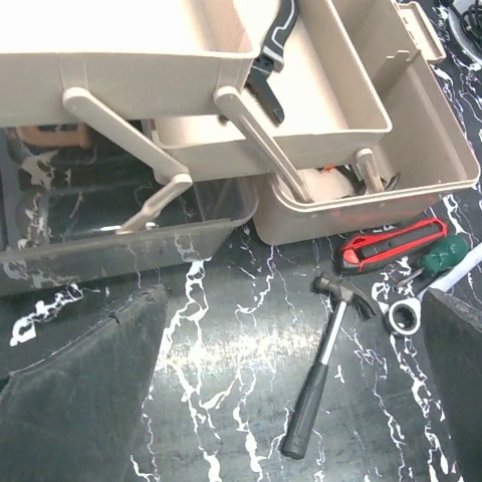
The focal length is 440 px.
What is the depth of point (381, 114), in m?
0.320
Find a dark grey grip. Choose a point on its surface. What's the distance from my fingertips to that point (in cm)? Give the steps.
Where the fingertips would meet: at (291, 297), depth ≈ 14.9 cm
Dark grey grip: at (295, 444), depth ≈ 35.3 cm
Forward = object depth - fingertip depth = 35.3 - 14.9 = 20.4 cm
Right of the fingertips ≈ 0.0 cm
Down from the fingertips ≈ 14.5 cm
Total distance = √(forward² + right² + down²) = √(20.4² + 0.0² + 14.5²) = 25.0 cm
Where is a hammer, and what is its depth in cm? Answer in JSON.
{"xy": [348, 295], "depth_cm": 42.2}
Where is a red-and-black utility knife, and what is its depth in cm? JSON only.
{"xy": [376, 250], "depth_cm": 45.0}
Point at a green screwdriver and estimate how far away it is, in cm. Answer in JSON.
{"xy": [449, 250], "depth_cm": 46.8}
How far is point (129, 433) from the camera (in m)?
0.120
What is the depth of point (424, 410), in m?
0.415
